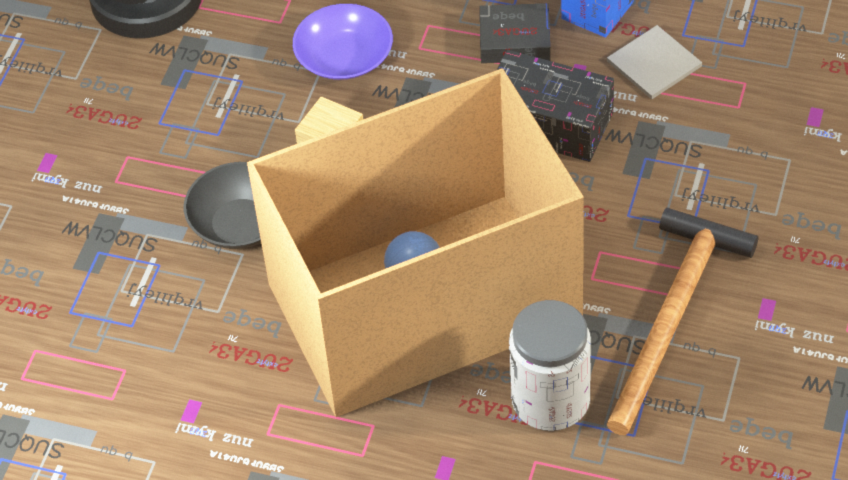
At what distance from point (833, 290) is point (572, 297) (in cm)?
30.0

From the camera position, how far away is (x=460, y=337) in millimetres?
2476

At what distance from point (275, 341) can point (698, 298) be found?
1.565ft

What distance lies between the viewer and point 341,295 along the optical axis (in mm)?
2328

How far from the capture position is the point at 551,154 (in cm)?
241.5

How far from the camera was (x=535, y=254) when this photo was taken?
2419mm

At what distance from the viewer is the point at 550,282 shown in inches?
97.26

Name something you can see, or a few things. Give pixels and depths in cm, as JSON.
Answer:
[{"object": "box", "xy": [563, 101], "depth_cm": 266.5}]

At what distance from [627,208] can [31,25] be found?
799mm

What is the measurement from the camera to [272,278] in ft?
8.404

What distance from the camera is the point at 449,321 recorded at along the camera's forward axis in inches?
96.25

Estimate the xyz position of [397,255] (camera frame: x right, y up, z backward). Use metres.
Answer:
(-0.030, -0.017, -2.542)

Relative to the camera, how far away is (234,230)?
2.650 meters

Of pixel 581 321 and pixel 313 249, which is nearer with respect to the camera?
pixel 581 321

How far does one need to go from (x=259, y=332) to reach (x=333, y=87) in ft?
1.213

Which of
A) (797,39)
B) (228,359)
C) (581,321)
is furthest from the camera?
(797,39)

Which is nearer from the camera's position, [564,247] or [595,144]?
[564,247]

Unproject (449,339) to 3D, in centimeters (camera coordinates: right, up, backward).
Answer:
(2.8, -10.8, -247.0)
